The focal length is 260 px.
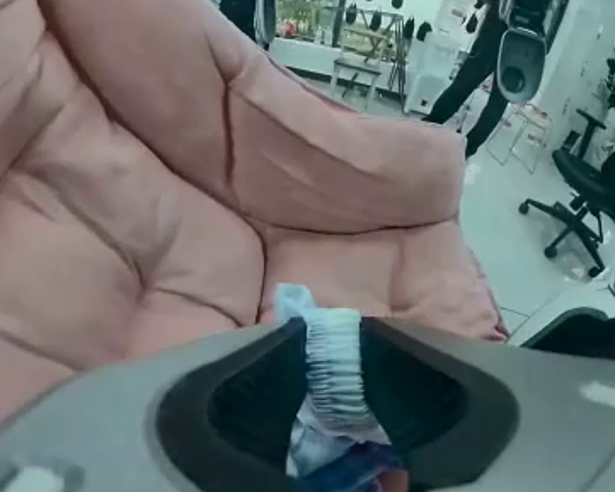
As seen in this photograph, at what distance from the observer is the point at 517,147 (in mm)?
2142

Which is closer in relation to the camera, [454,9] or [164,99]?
[164,99]

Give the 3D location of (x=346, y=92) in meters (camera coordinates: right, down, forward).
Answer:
(0.401, -1.607, 2.376)

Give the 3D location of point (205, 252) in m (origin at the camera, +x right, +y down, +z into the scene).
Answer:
(-0.114, 0.010, 0.285)

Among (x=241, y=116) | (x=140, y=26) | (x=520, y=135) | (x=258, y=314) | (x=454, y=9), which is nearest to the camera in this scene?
(x=140, y=26)

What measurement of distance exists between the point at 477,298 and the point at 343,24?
3391 mm

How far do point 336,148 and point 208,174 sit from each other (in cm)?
17.4

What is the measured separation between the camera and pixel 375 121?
0.347 metres

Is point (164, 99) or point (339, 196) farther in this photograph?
point (339, 196)

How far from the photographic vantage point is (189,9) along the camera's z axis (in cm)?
21.1

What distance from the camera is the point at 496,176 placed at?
1679 millimetres

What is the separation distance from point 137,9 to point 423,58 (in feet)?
9.223

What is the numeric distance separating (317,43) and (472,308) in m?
3.338

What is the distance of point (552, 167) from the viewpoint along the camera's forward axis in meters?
2.029

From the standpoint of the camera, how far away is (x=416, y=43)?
231.9cm

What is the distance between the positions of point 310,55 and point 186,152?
305.6 cm

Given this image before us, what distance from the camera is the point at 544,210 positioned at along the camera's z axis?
1282 mm

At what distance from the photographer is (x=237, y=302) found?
1.019 ft

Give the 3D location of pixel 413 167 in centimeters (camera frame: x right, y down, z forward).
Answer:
(16.3, -11.7, 36.2)

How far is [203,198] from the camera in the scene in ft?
0.987

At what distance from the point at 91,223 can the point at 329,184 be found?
28.4 centimetres

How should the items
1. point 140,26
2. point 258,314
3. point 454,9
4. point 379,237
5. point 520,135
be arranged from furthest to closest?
1. point 520,135
2. point 454,9
3. point 379,237
4. point 258,314
5. point 140,26

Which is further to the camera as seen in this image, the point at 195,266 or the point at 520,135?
the point at 520,135
